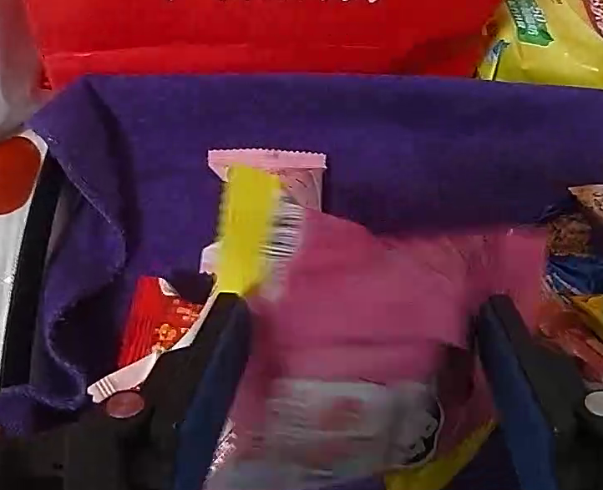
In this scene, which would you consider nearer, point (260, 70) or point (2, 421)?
point (2, 421)

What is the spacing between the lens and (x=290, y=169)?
22.4cm

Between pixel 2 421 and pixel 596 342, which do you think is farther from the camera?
pixel 596 342

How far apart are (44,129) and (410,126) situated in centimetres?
17.5

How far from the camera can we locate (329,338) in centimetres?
10.4

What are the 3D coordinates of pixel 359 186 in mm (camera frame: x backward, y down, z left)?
(-239, -27, -27)

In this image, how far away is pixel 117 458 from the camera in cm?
6.9

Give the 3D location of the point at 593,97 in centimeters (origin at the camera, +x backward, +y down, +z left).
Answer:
(-24.7, -8.0, -16.4)

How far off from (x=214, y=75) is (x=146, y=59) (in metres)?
0.034

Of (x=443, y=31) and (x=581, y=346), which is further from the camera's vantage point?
(x=443, y=31)

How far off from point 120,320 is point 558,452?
0.168 metres

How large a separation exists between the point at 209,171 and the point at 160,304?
7.7cm

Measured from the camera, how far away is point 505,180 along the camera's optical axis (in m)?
0.243

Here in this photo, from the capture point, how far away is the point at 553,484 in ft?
0.215

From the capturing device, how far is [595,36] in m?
0.267

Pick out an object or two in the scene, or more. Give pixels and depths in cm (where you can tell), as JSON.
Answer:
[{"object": "red sachet", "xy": [164, 321], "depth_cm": 18.0}, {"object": "pink snack packet", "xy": [373, 321], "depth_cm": 10.4}, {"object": "pink-and-white bar", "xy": [281, 179]}, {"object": "purple cloth-lined basket", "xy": [373, 138], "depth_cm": 24.7}]

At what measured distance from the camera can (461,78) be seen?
0.238m

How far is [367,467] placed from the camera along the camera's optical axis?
0.108m
